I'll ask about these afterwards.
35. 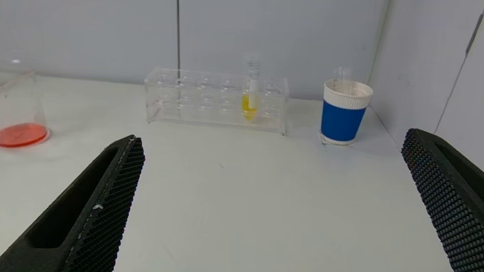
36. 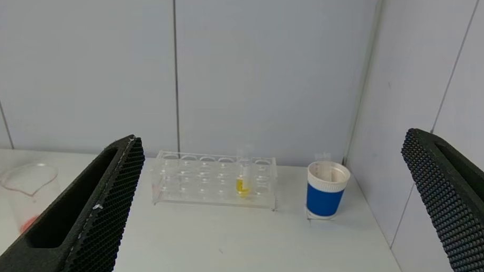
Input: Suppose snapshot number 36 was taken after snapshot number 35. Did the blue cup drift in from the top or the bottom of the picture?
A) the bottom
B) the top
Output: B
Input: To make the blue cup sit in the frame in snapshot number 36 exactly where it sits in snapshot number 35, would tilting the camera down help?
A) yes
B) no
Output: A
